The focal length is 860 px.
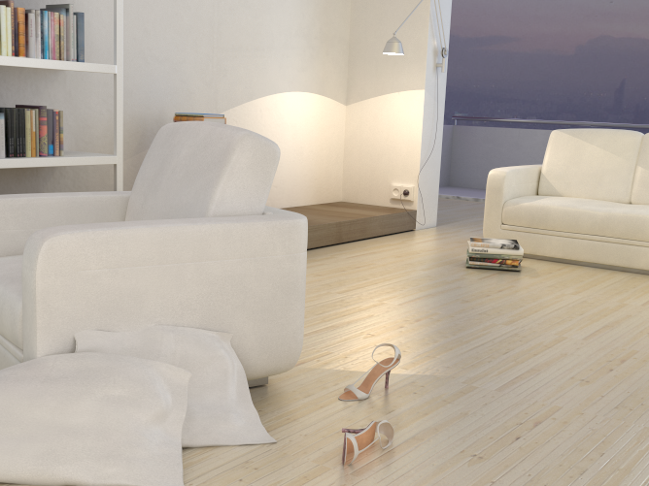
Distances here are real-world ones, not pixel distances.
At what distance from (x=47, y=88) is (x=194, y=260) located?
8.45ft

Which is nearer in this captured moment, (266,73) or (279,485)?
(279,485)

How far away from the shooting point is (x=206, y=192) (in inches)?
107

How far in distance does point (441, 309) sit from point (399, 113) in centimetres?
298

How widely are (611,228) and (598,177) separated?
0.69 metres

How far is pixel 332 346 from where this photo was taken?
3377 mm

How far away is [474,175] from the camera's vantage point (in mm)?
10477

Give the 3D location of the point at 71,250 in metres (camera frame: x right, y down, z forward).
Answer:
(-0.67, 0.02, 2.28)

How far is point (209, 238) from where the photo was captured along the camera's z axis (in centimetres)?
252

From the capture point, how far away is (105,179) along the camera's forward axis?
16.6 ft

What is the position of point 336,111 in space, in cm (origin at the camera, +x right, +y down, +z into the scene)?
(10, -106, 694)

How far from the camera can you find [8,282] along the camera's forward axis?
2.53 metres

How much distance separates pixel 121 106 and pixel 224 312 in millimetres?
2257

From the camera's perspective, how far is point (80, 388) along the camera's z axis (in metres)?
2.16

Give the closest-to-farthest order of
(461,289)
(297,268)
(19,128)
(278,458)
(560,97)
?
(278,458) → (297,268) → (19,128) → (461,289) → (560,97)

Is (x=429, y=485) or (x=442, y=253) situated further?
(x=442, y=253)

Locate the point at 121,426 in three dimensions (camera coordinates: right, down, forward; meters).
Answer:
(-0.51, 0.46, 2.13)

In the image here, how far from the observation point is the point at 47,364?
7.35 ft

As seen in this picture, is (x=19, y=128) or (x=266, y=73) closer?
(x=19, y=128)

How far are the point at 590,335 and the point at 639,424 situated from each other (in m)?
1.11

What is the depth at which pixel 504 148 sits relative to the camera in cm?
1022

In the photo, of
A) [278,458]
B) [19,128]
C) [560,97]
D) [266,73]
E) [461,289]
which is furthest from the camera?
[560,97]

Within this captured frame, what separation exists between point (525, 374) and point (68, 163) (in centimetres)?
246
